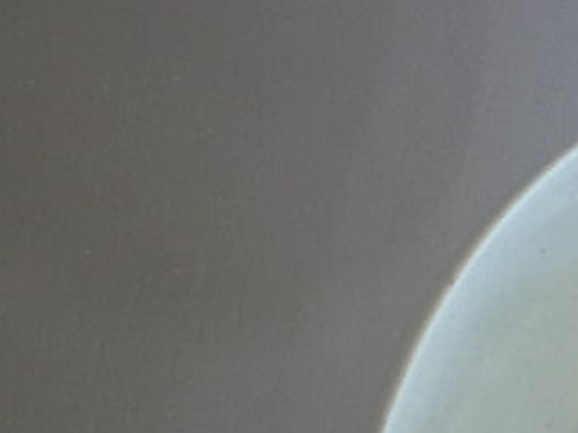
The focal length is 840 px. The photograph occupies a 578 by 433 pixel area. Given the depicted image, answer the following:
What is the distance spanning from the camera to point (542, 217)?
0.588ft

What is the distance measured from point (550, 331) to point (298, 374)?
0.558 feet

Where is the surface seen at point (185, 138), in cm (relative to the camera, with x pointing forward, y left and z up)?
(31.1, 3.9, 2.9)

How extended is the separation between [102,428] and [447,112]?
18.5 cm

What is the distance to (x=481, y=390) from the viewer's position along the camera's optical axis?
178 mm

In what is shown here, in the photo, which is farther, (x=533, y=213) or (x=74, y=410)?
(x=74, y=410)

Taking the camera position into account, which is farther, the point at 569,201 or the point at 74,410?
the point at 74,410

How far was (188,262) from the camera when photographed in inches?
12.49

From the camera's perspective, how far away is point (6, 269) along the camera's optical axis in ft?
0.961

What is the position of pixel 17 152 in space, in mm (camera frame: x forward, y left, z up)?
(289, 94, 22)

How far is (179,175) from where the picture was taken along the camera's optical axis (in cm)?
31.2

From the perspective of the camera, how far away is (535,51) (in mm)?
363

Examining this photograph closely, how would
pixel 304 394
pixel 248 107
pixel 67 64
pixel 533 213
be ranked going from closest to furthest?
pixel 533 213 → pixel 67 64 → pixel 248 107 → pixel 304 394

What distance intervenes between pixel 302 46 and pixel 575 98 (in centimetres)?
13.3

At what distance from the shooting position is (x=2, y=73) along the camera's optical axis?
284 mm

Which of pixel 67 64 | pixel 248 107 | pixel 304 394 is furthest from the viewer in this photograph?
pixel 304 394

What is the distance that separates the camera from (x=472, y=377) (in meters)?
0.177

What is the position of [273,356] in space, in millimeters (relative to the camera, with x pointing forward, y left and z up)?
(335, 6, -55)

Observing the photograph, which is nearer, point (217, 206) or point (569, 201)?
point (569, 201)

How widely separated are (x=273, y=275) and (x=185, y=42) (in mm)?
96

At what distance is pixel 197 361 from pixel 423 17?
0.165 m

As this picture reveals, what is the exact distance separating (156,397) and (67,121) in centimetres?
10.8

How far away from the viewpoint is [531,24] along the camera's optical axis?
0.361 metres
